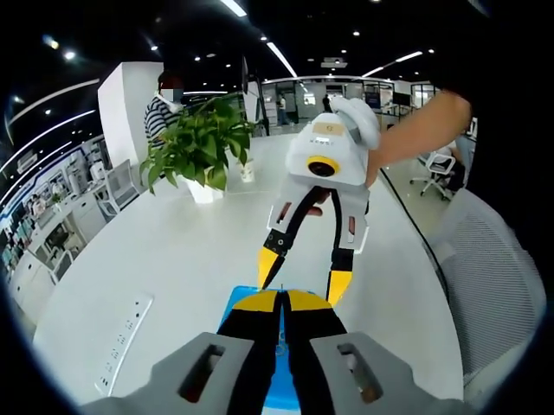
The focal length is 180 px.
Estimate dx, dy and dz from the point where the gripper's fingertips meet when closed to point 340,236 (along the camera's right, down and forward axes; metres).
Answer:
(0.056, -0.030, 0.055)

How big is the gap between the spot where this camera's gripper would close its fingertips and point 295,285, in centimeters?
20.4

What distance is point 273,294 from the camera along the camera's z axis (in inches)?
4.18

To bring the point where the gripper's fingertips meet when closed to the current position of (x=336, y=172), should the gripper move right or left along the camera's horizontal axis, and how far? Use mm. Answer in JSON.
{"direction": "right", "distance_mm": 43}

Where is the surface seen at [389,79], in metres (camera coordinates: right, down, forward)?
(3.666, -4.306, 4.187)

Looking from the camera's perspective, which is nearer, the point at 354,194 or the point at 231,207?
the point at 354,194

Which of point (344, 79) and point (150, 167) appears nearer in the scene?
point (150, 167)

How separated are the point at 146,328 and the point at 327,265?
380 mm

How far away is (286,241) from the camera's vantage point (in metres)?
0.186

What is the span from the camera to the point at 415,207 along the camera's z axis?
5.300 feet

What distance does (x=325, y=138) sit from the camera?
0.425 feet

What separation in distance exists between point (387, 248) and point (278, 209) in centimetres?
28.2

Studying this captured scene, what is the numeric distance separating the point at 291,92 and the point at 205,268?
6240 millimetres

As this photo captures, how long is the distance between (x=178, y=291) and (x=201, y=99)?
5.839m

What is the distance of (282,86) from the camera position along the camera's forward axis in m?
5.088

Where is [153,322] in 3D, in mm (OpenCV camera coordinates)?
(-240, 217, 232)

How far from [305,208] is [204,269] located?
279 millimetres

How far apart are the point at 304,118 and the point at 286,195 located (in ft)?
20.164

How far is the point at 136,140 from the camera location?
80.83 inches

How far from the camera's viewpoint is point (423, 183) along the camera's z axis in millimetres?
2038

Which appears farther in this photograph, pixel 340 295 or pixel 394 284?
pixel 394 284

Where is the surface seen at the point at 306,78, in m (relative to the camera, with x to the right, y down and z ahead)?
(0.873, -4.244, 4.844)

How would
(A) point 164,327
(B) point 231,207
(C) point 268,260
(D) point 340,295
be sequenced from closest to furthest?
(D) point 340,295 < (C) point 268,260 < (A) point 164,327 < (B) point 231,207

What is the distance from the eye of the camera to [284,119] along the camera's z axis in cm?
565.5

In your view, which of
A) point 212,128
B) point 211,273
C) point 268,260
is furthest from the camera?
point 212,128

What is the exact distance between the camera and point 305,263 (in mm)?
343

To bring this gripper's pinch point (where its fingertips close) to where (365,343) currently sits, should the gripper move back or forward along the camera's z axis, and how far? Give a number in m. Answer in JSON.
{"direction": "back", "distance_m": 0.069}
